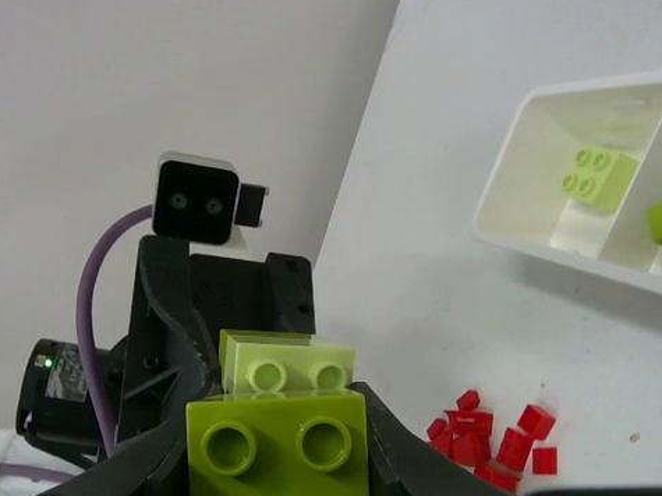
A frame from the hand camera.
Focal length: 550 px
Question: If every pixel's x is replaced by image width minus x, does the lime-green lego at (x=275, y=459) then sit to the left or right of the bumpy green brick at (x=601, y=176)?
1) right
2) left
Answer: 1) right

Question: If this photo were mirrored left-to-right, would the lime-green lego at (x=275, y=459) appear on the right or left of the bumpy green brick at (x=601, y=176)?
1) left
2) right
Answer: 2) right

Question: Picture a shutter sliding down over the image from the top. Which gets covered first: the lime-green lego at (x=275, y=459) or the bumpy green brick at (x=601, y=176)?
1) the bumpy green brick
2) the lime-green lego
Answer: 1) the bumpy green brick

